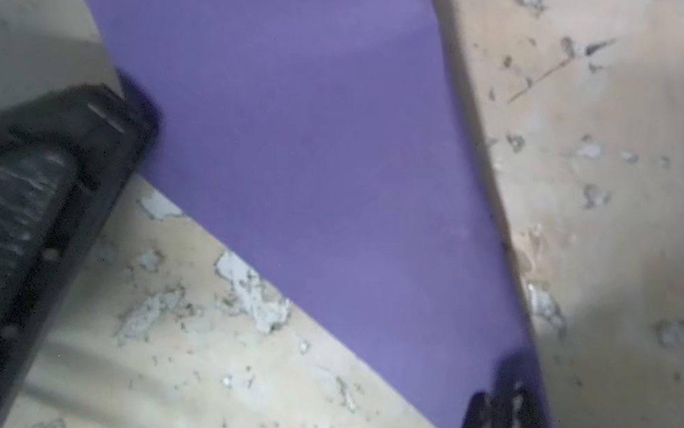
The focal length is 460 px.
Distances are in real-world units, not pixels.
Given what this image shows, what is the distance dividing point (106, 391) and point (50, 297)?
6.1 centimetres

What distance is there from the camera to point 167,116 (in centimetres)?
13.1

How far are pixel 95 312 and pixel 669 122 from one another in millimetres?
169

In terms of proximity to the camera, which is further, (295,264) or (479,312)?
(295,264)

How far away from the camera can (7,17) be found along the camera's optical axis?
0.160 metres

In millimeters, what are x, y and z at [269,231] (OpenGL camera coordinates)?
(-15, -3, -123)

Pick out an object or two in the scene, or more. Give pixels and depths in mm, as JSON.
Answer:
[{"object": "paper", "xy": [270, 1], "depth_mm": 101}]

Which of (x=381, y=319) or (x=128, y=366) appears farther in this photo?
(x=128, y=366)

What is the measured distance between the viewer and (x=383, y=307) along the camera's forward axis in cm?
10.9

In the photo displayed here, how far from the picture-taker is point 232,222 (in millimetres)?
129

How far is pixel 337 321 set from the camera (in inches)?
4.66

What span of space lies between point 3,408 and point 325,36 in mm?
100

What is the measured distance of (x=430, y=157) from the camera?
3.58 inches

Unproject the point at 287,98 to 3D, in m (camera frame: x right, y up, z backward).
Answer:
(-0.011, 0.024, -0.108)

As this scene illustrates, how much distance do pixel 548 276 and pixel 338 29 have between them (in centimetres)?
6.2

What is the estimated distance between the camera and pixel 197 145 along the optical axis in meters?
0.128

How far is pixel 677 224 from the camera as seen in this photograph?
68mm
